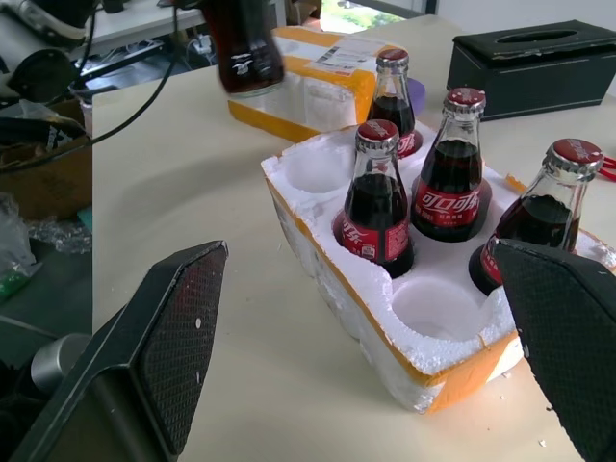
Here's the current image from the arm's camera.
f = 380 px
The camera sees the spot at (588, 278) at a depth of 0.070 meters.
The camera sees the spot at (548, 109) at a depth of 0.582 meters.
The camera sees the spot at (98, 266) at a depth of 0.435 meters.
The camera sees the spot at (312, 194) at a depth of 0.335 meters.
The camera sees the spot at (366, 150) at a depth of 0.246 meters.
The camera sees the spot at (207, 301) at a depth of 0.084 meters.
